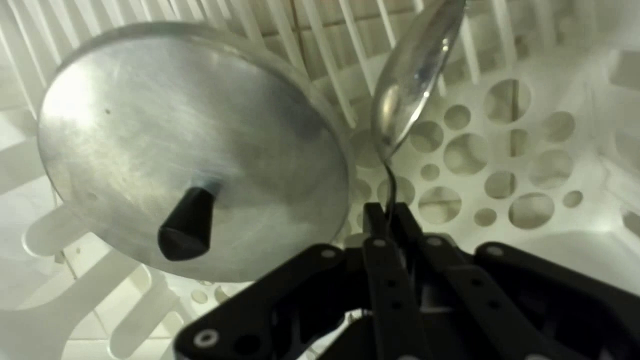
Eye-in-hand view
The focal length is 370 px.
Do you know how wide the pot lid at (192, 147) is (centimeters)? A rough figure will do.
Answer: roughly 15 cm
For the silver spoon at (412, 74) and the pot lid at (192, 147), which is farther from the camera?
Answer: the pot lid
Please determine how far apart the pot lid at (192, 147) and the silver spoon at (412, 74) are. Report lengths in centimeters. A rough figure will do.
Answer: roughly 10 cm
